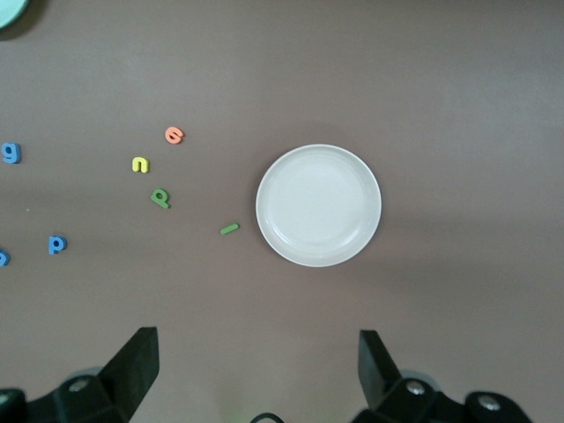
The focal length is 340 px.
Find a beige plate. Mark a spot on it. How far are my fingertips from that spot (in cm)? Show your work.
Where the fingertips would meet: at (261, 337), depth ≈ 16.4 cm
Beige plate: at (317, 204), depth ≈ 55.9 cm
Ahead = object depth - fingertip depth = 55.9 - 16.4 = 39.5 cm
Right of the fingertips ≈ 6.6 cm
Down from the fingertips ≈ -7.4 cm
Straight-line distance = √(ahead² + right² + down²) = √(39.5² + 6.6² + (-7.4)²) = 40.7 cm
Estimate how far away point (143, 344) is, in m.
0.133
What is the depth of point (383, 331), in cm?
61.0
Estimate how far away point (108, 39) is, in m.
0.517
